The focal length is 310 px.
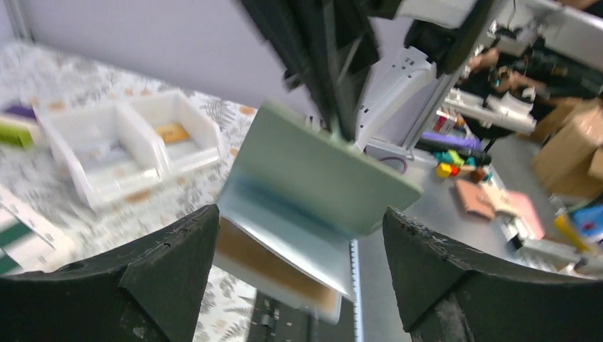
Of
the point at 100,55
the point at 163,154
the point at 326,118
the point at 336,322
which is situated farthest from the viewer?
the point at 100,55

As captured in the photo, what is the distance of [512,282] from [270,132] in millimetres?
119

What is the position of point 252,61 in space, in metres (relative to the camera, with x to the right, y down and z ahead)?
(-0.127, -0.281, 0.763)

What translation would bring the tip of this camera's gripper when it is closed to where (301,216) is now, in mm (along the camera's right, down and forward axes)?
(2, 7, 39)

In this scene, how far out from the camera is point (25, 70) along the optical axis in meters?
0.665

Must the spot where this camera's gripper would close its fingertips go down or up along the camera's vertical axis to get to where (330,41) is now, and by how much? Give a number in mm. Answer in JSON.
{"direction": "up", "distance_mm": 93}

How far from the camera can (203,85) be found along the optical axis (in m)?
0.810

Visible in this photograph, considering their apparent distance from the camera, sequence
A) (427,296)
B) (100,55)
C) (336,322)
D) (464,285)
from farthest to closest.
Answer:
1. (100,55)
2. (336,322)
3. (427,296)
4. (464,285)

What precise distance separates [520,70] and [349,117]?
4.417 feet

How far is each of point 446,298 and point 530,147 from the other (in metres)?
4.114

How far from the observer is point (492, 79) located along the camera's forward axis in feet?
4.220

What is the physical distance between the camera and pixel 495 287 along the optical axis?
0.061 meters

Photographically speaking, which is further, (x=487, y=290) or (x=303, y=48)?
(x=303, y=48)

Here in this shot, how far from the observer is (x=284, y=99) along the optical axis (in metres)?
0.821

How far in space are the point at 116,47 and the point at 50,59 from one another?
146 millimetres

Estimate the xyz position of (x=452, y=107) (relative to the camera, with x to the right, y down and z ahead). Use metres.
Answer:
(0.585, -0.259, 1.187)

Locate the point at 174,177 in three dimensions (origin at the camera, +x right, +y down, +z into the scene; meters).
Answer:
(-0.234, 0.006, 0.557)

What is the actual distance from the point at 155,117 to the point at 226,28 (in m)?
0.276

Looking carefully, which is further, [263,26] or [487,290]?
[263,26]

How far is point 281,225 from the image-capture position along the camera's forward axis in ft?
0.581

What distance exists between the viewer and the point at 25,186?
0.462 metres

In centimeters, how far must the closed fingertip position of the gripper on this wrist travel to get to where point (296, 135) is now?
3.9

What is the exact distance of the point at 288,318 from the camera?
426mm

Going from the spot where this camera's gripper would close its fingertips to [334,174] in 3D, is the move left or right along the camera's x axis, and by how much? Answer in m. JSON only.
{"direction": "right", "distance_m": 0.019}

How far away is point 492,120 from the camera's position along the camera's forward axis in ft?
3.975

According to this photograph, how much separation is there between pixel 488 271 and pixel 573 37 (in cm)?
101.3

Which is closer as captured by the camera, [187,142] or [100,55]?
[187,142]
